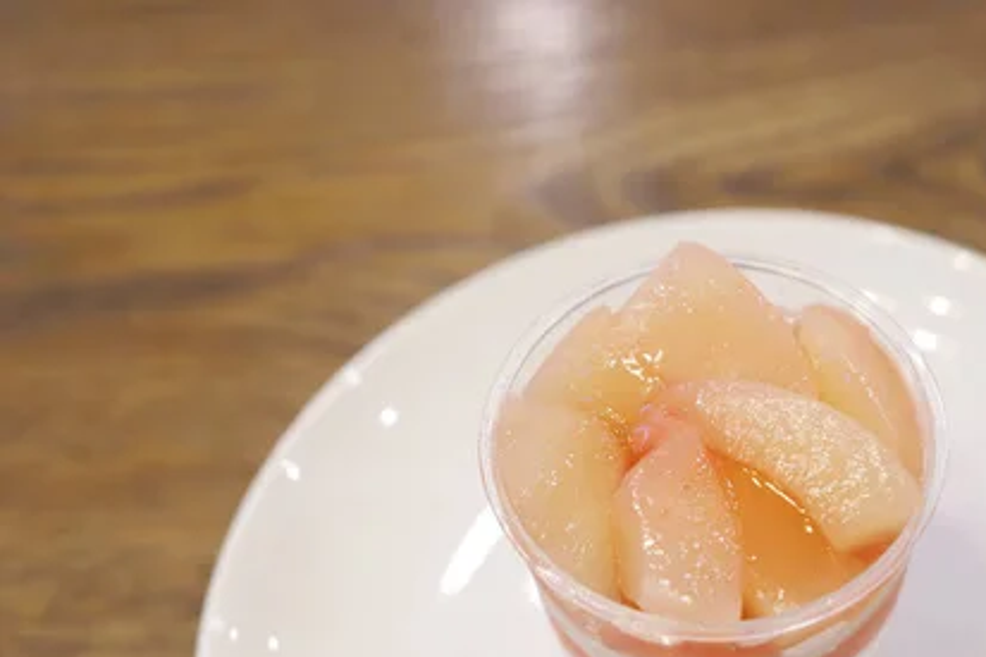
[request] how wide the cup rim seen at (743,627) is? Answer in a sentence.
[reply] The physical width of the cup rim seen at (743,627) comes out to 76 mm.
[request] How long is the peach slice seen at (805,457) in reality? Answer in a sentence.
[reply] At full length, the peach slice seen at (805,457) measures close to 44 mm.
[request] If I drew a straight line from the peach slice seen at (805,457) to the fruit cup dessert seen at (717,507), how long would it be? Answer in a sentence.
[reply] Between the peach slice seen at (805,457) and the fruit cup dessert seen at (717,507), the distance is 17 mm.
